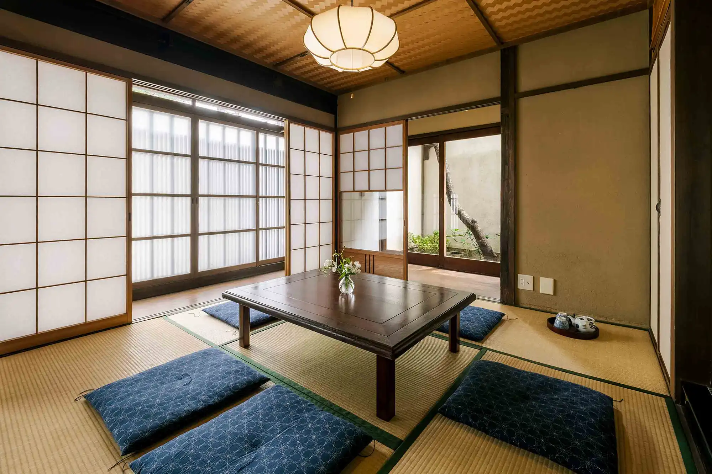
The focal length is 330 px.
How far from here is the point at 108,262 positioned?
296 cm

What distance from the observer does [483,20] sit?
9.84ft

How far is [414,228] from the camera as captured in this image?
22.4 feet

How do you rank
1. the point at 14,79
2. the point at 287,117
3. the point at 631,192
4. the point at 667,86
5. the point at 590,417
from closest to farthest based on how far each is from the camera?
the point at 590,417 → the point at 667,86 → the point at 14,79 → the point at 631,192 → the point at 287,117

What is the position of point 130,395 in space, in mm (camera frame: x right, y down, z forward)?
(-1201, 846, 1770)

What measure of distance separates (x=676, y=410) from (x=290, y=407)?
79.3 inches

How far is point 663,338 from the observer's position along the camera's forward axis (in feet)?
7.20

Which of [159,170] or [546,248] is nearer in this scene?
[546,248]

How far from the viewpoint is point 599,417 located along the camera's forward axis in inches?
61.6

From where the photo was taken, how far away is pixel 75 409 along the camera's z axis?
179cm

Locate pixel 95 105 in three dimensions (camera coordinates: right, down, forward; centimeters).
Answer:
(-220, -112, 281)

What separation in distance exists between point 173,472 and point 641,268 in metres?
3.65

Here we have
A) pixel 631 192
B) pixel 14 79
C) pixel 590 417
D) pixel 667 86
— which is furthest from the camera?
pixel 631 192

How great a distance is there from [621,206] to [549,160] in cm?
74

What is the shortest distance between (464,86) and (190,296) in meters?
4.15

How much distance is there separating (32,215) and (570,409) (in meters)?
3.78

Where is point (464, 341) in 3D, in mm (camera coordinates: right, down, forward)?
(872, 842, 2662)

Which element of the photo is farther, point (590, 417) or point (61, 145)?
point (61, 145)

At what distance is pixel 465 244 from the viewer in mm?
6172

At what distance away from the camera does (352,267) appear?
2557 millimetres

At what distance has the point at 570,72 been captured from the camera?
314cm

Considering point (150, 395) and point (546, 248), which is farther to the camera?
point (546, 248)

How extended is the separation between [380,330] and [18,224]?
9.19 ft
